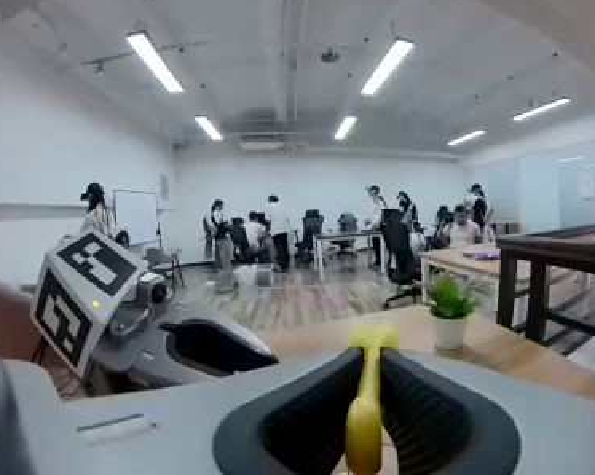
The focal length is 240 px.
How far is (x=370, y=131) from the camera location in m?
5.531

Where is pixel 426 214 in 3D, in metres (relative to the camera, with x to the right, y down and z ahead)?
(3.247, -0.589, 5.489)

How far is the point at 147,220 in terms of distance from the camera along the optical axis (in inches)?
188.80

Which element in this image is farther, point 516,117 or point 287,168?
point 287,168

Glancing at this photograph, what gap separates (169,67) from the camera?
2.516 m

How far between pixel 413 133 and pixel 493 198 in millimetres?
2741

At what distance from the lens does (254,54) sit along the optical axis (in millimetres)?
3094

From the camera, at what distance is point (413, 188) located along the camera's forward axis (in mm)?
5515

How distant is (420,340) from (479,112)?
629.1 centimetres

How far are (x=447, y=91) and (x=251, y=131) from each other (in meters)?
4.421

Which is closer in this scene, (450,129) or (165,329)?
(165,329)

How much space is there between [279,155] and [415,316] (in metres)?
5.658

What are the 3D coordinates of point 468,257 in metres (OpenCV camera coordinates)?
(1.204, 0.158, 1.430)

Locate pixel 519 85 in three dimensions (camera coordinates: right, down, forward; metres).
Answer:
(4.084, -3.074, 2.856)

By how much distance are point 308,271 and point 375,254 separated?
143.7cm

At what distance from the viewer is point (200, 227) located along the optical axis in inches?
238.07

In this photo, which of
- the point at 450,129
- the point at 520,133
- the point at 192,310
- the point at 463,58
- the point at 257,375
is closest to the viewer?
the point at 257,375

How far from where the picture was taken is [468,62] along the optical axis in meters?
2.752

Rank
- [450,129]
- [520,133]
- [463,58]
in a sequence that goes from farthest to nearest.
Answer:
1. [450,129]
2. [520,133]
3. [463,58]

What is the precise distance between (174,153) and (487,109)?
7804 millimetres

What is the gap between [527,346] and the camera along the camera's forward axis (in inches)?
16.69

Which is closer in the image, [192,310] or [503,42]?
[192,310]

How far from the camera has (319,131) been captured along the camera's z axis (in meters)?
5.371
